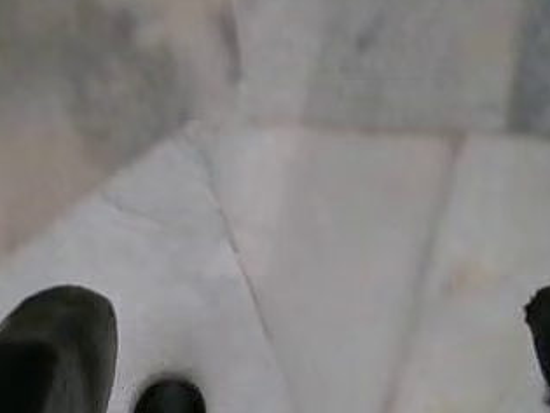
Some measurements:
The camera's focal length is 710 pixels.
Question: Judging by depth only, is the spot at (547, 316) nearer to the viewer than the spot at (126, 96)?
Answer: yes

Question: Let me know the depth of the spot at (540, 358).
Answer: approximately 104 millimetres

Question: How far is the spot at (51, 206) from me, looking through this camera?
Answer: approximately 600 millimetres

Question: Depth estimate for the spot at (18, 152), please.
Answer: approximately 598 millimetres

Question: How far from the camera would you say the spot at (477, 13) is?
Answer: approximately 637 millimetres

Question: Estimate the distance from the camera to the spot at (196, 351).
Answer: approximately 608 millimetres

